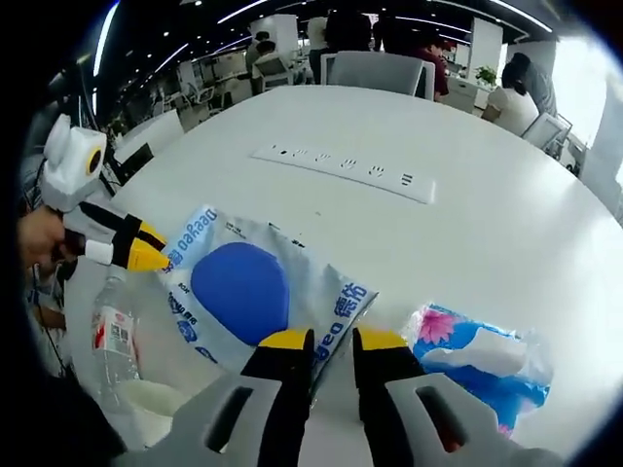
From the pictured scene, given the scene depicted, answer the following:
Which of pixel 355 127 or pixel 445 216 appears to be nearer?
pixel 445 216

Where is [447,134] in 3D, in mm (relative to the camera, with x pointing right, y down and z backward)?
(274, -235, -372)

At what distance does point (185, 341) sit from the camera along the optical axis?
0.472 feet

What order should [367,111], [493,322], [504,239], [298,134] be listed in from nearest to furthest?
[493,322]
[504,239]
[298,134]
[367,111]

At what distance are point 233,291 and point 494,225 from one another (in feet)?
1.02

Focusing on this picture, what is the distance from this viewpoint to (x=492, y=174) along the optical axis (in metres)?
0.28

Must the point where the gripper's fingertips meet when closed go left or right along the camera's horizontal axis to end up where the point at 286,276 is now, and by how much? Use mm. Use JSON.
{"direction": "left", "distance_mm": 45}

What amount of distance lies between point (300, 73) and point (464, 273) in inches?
119.60

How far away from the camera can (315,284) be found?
6.31 inches

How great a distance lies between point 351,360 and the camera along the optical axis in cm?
13.5

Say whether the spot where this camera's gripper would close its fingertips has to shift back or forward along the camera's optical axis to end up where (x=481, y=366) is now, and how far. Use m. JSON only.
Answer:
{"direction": "back", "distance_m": 0.053}

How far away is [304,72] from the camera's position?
216.7 cm

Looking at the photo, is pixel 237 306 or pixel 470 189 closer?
pixel 237 306

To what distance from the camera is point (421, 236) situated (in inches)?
8.04

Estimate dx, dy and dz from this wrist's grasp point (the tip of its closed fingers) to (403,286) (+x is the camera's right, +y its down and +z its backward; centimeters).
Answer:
(5.7, -1.1, -4.4)

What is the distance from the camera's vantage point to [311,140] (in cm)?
35.0

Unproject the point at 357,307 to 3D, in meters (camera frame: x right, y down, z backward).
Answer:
(0.022, 0.051, -0.141)

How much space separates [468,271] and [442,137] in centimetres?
33.1

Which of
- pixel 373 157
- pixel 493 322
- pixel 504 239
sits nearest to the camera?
pixel 493 322

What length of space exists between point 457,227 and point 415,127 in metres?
0.30

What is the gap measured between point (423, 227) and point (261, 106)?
0.65 meters

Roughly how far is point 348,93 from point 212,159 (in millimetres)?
514

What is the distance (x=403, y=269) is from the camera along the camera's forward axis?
0.600 feet

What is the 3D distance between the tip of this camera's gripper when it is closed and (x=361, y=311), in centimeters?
1.9

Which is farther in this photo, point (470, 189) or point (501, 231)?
point (470, 189)

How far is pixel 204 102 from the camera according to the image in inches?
116.28

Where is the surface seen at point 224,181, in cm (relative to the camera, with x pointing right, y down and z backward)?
(-16.5, -8.9, -29.1)
